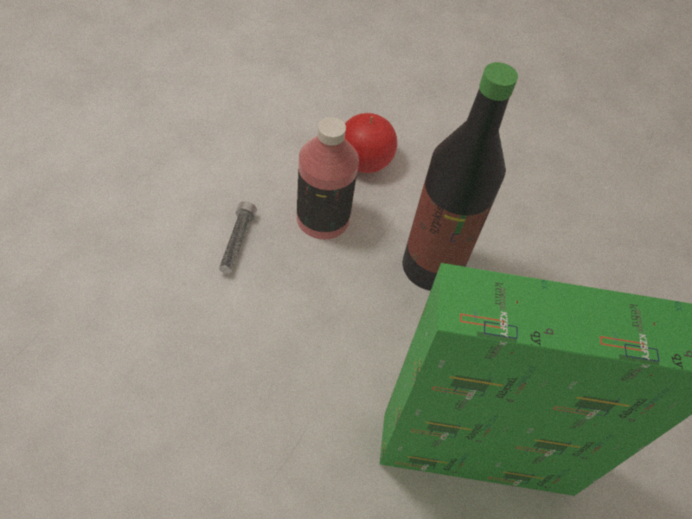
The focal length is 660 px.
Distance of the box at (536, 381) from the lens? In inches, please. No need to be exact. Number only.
18
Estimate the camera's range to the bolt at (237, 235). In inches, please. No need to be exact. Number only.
31
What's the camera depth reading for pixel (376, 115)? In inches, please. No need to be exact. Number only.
34
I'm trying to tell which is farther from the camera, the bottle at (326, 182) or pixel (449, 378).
bottle at (326, 182)
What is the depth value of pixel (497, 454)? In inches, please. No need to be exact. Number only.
24
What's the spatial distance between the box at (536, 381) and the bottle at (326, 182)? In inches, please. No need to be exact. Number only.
14
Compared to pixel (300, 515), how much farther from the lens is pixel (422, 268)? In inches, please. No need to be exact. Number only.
5
